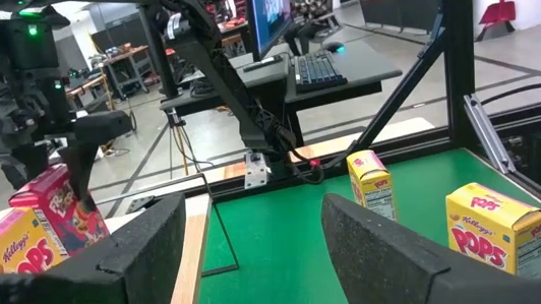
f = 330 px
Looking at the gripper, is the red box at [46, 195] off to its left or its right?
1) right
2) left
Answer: 2
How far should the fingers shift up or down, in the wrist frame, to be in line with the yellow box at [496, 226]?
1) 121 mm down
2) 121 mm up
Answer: 1
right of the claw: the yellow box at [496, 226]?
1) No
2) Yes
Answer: 2
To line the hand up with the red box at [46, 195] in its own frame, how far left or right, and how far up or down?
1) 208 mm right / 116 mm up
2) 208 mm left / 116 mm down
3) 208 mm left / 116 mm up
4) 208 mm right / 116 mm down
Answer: 2
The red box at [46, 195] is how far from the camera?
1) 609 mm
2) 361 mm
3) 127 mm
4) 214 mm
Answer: 2
